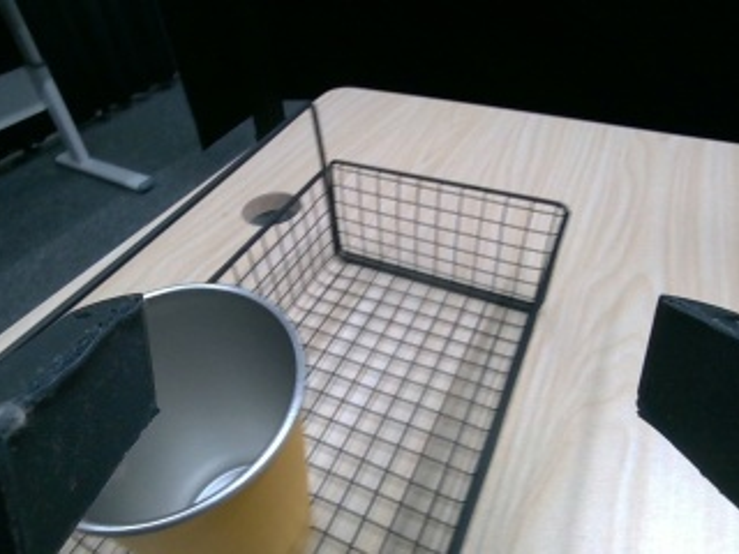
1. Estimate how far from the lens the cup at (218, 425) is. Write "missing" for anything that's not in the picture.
8.8 inches
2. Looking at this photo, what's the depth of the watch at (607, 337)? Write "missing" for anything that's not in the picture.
missing
